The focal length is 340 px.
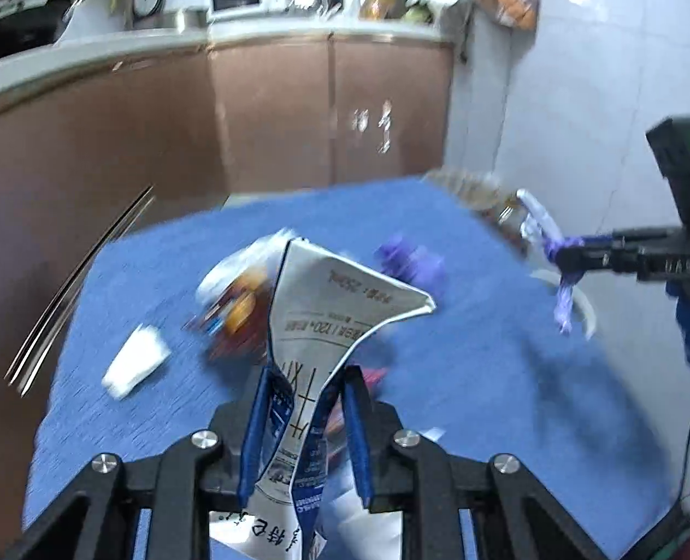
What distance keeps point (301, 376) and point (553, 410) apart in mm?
271

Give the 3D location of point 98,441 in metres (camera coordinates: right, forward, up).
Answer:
(-0.210, 0.207, -0.141)

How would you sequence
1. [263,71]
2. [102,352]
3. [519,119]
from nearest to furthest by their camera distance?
[102,352]
[519,119]
[263,71]

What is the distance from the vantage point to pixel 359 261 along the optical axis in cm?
40.8

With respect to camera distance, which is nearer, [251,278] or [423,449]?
[423,449]

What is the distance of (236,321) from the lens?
239 mm

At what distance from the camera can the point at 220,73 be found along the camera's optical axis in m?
1.009

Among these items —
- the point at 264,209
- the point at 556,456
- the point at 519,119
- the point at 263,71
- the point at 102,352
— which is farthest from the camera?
the point at 263,71

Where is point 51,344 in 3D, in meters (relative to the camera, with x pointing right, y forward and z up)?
(-0.441, 0.357, -0.097)

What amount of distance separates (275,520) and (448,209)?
50.4cm

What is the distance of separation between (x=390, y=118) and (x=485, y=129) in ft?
1.196

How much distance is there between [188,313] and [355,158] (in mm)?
1106

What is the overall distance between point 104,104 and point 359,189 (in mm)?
523

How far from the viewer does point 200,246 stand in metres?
0.425

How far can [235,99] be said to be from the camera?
3.554 feet

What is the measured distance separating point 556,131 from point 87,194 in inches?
43.28

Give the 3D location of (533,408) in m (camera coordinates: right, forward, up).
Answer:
(0.176, 0.256, -0.114)

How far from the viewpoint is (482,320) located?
0.340m

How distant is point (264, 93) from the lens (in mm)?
1082

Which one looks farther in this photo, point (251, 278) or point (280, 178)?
point (280, 178)

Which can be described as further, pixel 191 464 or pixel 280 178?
pixel 280 178

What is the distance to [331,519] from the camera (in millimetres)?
188

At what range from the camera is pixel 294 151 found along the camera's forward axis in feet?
4.096
